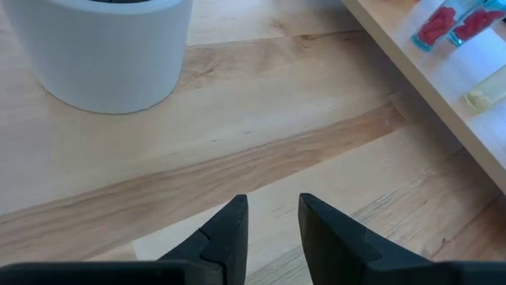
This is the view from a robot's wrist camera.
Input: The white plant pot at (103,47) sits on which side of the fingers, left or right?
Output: Looks like left.
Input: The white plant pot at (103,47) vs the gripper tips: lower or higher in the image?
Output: The white plant pot at (103,47) is higher in the image.
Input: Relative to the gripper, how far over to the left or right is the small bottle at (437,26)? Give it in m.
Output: From here, 0.16 m right.
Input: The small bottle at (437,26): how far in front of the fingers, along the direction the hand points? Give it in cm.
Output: About 17 cm.
